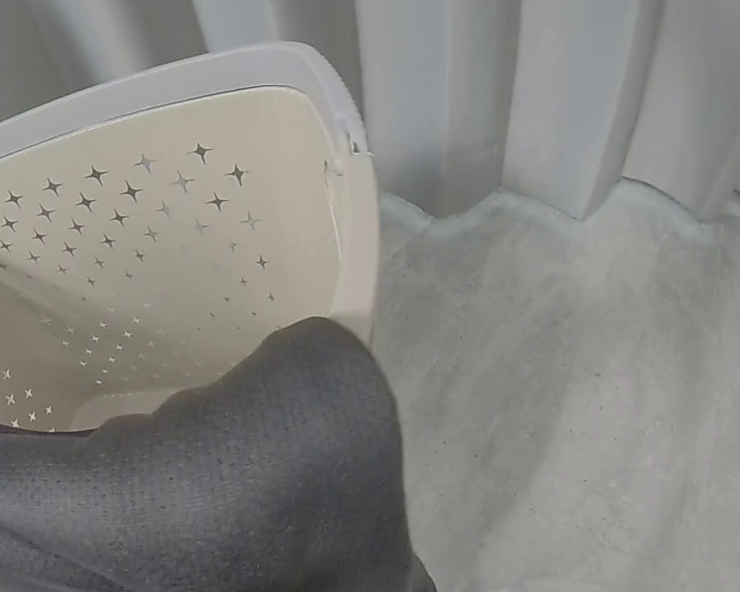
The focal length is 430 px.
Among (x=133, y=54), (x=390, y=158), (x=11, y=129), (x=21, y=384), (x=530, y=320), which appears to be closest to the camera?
(x=11, y=129)

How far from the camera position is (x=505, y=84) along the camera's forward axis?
0.58 metres

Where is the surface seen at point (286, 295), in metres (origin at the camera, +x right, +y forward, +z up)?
(-0.070, 0.367, 0.002)

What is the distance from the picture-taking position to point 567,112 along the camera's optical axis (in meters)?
0.59

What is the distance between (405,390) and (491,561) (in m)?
0.20

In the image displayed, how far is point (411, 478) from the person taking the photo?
0.42 metres

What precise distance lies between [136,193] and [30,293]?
179 mm

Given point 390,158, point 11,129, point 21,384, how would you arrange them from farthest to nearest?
point 390,158
point 21,384
point 11,129

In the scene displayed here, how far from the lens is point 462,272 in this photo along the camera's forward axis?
63.0 cm

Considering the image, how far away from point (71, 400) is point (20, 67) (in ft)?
1.55

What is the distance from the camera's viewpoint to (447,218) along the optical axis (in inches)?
27.15

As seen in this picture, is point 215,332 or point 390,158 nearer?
point 215,332

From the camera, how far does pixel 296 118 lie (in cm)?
24.0

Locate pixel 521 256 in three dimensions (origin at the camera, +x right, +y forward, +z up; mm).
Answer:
(222, 656, 60)

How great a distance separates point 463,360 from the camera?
528mm

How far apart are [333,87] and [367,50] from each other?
43.6cm

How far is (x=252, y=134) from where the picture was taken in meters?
0.26

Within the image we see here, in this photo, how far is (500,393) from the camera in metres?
0.50

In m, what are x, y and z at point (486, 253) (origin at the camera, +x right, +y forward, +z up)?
(0.172, 0.660, 0.064)

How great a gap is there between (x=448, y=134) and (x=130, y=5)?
41.1 cm

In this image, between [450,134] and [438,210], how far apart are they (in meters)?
0.13

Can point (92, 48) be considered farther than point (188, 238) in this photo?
Yes

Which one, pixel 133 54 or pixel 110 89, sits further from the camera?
pixel 133 54
